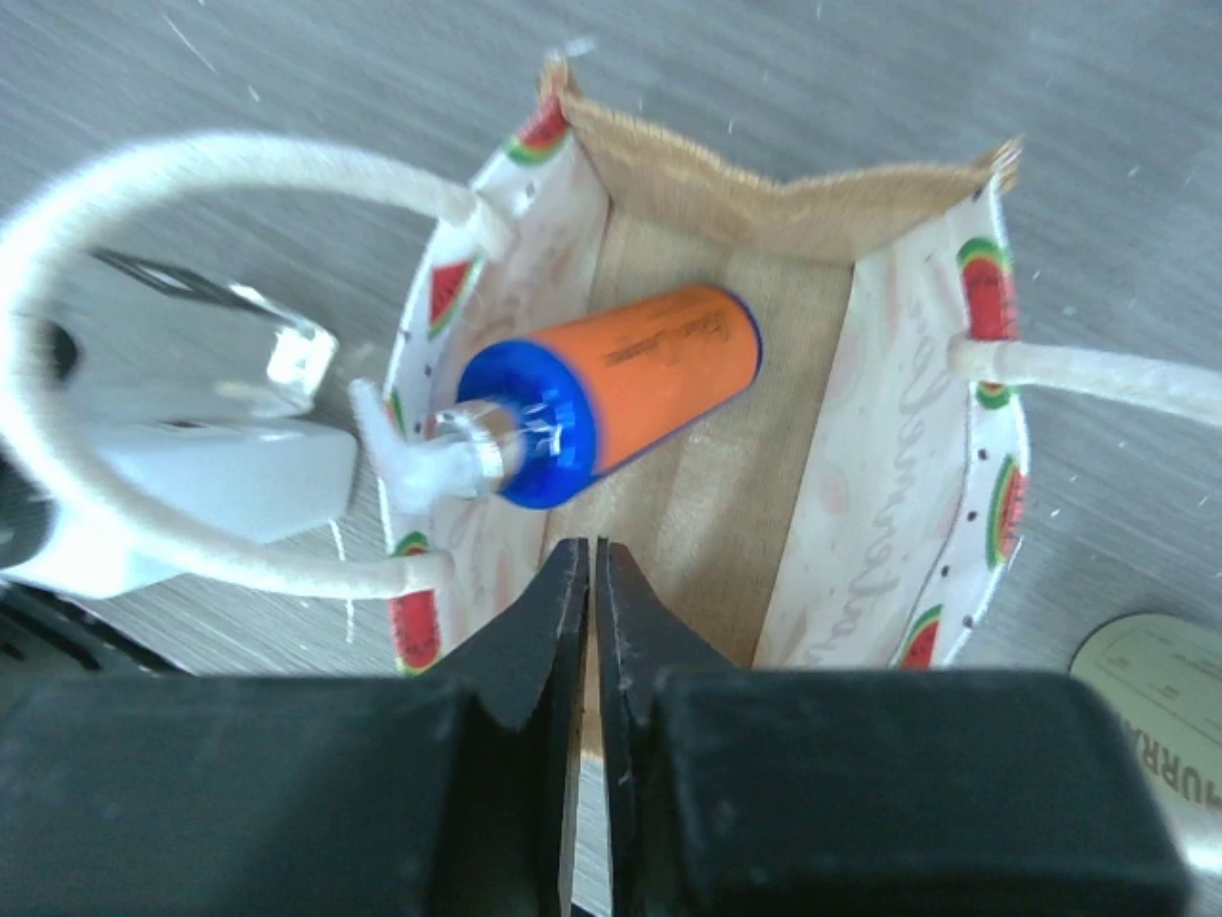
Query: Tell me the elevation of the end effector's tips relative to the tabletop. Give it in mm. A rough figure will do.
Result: 213 millimeters
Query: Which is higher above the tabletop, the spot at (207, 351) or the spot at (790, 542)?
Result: the spot at (207, 351)
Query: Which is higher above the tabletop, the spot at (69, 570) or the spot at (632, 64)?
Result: the spot at (69, 570)
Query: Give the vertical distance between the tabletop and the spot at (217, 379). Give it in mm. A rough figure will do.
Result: 76 millimeters
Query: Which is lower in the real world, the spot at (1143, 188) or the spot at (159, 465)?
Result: the spot at (1143, 188)
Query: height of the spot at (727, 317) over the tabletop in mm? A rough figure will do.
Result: 45 millimeters
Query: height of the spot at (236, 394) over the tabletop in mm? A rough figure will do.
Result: 62 millimeters
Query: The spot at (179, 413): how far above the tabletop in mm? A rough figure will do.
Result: 103 millimeters
